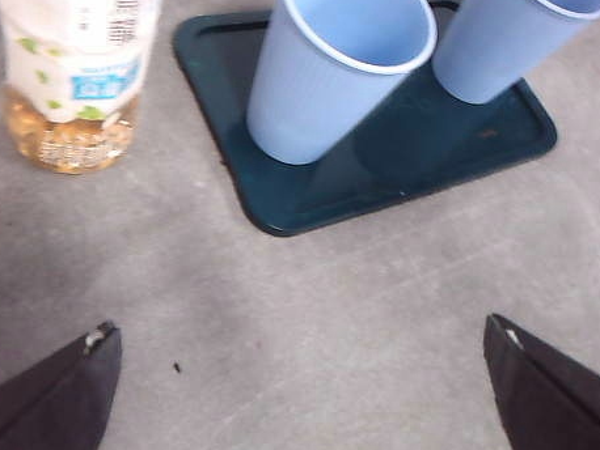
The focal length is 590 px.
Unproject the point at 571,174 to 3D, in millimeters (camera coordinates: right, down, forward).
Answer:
(207, -39, 453)

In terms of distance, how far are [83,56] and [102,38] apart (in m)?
0.013

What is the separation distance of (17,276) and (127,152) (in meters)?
0.089

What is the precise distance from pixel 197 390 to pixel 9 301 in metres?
0.097

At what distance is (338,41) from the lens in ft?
1.132

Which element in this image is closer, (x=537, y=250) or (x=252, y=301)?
(x=252, y=301)

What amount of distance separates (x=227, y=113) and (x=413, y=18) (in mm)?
124

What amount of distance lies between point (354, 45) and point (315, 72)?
2.90 inches

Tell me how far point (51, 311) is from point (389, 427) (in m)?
0.180

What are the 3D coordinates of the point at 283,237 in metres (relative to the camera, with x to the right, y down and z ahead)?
(-0.009, 0.007, 0.345)

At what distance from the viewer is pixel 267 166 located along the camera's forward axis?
1.168 ft

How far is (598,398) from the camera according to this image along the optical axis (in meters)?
0.088

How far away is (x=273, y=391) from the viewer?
1.004 feet

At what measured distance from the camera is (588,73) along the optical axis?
51.9 cm

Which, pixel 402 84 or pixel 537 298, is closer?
pixel 537 298

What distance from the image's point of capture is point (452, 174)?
0.403 metres

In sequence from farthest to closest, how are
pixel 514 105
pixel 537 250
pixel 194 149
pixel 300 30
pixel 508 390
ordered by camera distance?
pixel 514 105 > pixel 537 250 > pixel 194 149 > pixel 300 30 > pixel 508 390

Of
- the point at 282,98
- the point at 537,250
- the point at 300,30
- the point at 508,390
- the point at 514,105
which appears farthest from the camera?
the point at 514,105

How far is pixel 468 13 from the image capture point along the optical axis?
394mm

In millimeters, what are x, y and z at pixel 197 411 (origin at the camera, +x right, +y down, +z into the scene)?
(-49, 89, 290)

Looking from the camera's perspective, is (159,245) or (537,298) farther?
(537,298)

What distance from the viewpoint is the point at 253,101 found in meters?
0.342

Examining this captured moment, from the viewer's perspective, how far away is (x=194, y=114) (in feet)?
1.185
